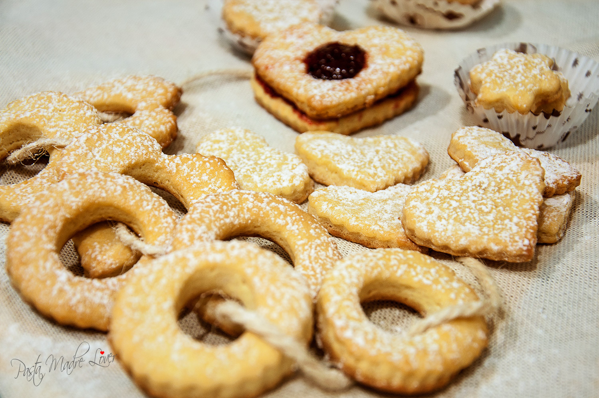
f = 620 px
How far back from the lens is the string threaded through cookie seen at (284,346)?
A: 6.8 cm
B: 14.6 cm
B

Work out how far the cookie hole seen at (208,301) is from the camera's viewpoint.
A: 16.6 cm
B: 8.7 cm
A

How far is the ring-shaped cookie seen at (391,347) from where the picture was taken?
A: 15.3 cm
B: 31.6 cm
C: 7.4 cm
D: 3.6 cm
A

Report the depth value at the jam-filled sandwich cookie seen at (336,76).
A: 16.7 cm
B: 25.0 cm
B

does the jam smear on cookie seen at (335,61) sit further than 10 cm away from the lens
A: Yes
B: No
A

Could you estimate how far pixel (158,23) is from the camera?
A: 32.0 cm
B: 19.1 cm
C: 53.6 cm
A

Would you say pixel (147,153) or pixel (288,144) is farther from the camera?
A: pixel (147,153)
B: pixel (288,144)
B

What's the camera's distance to pixel (523,287)?
A: 19.1 cm
B: 11.4 cm
A

